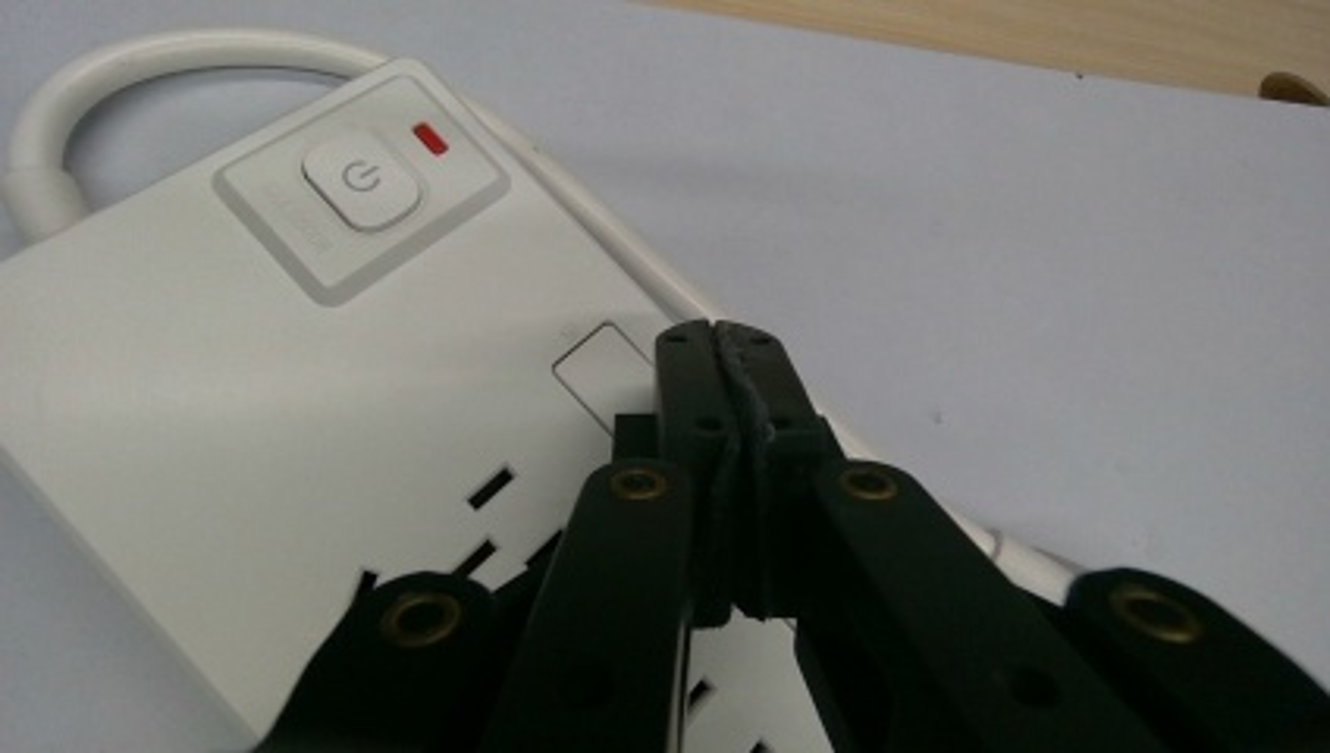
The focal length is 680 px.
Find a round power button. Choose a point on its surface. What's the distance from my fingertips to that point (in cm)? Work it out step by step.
Where the fingertips would meet: at (726, 389), depth: about 11.2 cm
Round power button: at (365, 180), depth: about 11.0 cm
Ahead = object depth - fingertip depth = 11.0 - 11.2 = -0.2 cm
Right of the fingertips: about -5.8 cm
Down from the fingertips: about -3.4 cm
Total distance = sqrt(ahead^2 + right^2 + down^2) = sqrt((-0.2)^2 + (-5.8)^2 + (-3.4)^2) = 6.7 cm
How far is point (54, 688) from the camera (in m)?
0.101
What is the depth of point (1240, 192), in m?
0.213
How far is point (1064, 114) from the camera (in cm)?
20.2
